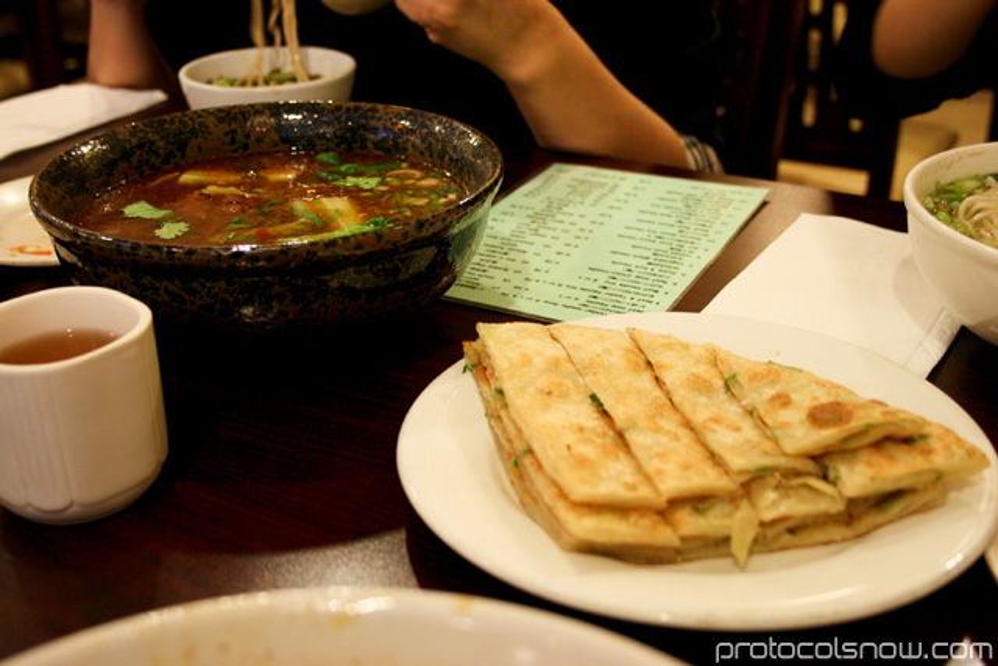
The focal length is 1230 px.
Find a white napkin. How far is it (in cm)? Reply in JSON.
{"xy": [844, 289], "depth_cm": 64.5}
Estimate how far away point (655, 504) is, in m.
0.44
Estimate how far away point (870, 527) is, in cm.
45.3
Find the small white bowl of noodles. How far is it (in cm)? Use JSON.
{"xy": [267, 77], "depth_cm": 90.6}
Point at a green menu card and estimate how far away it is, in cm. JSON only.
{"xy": [601, 242], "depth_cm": 70.8}
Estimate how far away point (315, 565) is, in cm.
47.4
